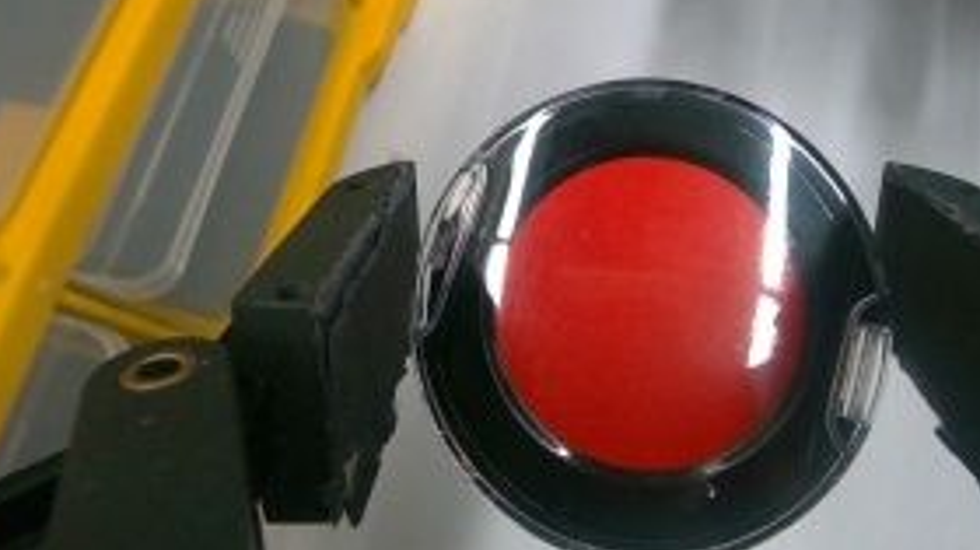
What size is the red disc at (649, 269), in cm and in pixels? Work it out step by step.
True size: about 3.4 cm
Edges: (649, 159), (649, 471)
Apparent size = 471 - 159 = 312 px
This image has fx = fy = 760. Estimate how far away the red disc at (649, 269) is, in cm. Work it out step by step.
Depth = focal length * true size / apparent size = 760 * 3.4 / 312 = 8.3 cm
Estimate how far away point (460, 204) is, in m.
0.088
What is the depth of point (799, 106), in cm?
27.4
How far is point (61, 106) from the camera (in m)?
0.133
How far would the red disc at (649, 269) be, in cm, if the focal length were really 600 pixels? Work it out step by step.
Depth = focal length * true size / apparent size = 600 * 3.4 / 312 = 6.5 cm
